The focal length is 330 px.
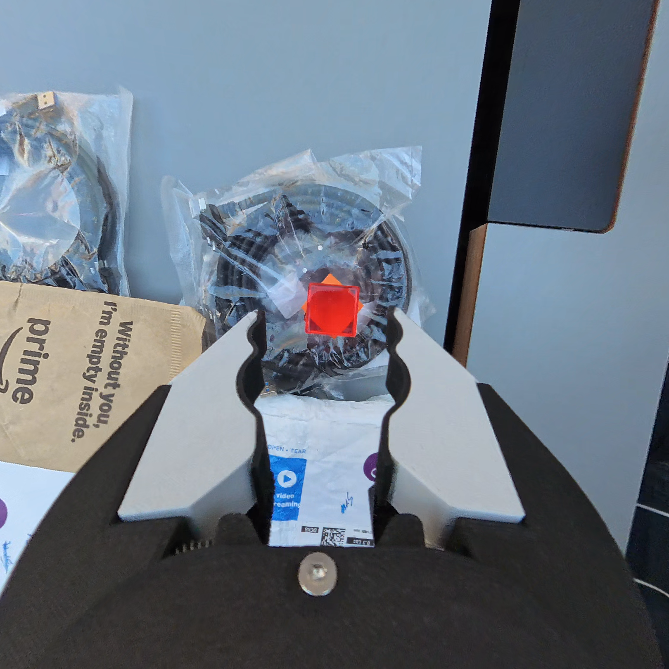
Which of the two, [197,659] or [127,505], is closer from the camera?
[197,659]

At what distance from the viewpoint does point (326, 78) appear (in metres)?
0.24

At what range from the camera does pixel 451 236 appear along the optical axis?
25.7 centimetres

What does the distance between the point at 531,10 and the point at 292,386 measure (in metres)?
0.31

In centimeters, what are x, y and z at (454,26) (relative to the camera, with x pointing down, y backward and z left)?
(-21.7, -24.2, -8.5)

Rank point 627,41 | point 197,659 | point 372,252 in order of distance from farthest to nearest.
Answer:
point 627,41 → point 372,252 → point 197,659

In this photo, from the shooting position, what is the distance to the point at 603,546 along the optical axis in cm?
5.7

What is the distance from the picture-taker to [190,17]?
0.24 metres

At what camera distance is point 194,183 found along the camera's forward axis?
251mm

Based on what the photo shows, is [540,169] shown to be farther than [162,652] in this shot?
Yes

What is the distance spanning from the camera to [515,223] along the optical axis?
0.26 m

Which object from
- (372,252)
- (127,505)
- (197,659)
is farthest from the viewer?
(372,252)

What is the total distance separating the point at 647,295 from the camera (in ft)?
0.86

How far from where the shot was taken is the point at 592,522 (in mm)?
60

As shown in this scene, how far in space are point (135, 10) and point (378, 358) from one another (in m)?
0.30

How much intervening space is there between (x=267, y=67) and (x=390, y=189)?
0.14 metres

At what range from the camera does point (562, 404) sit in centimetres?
27.1

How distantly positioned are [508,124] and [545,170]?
44mm

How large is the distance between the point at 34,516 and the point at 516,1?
490mm

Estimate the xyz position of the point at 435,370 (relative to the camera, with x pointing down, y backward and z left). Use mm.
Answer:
(11, -97, -30)

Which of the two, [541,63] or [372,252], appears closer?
[372,252]

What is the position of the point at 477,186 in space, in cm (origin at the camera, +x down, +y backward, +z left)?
(-11.8, -27.0, -11.4)

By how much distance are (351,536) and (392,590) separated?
0.23m
